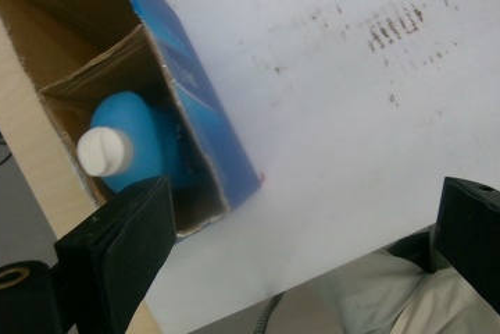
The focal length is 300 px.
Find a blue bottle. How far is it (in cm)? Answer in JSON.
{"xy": [131, 150], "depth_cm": 20.8}
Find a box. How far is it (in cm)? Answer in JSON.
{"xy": [139, 54], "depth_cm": 24.6}
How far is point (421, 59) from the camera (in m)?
0.362
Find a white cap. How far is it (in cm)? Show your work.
Pixel: (104, 145)
Edges: (105, 127), (105, 176)
Size in pixels = 176 - 127 = 49 px
True size ≈ 3.1 cm
Depth = focal length * true size / size in pixels = 300 * 3.1 / 49 = 19.0 cm
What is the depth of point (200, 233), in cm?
39.5
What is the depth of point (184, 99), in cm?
22.8
